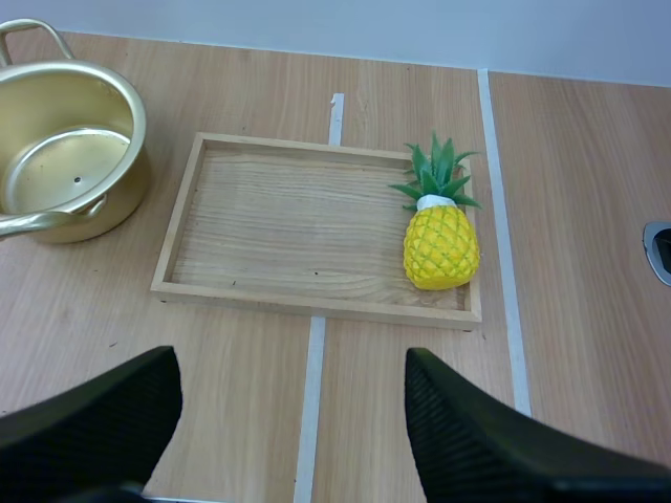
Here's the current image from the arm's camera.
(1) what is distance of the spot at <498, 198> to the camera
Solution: ~39.6 cm
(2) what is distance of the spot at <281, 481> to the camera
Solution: ~28.6 cm
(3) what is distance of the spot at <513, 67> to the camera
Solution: ~46.7 cm
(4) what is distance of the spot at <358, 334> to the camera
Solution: ~33.3 cm
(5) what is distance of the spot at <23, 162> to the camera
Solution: ~37.5 cm
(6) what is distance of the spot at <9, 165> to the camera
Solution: ~36.9 cm
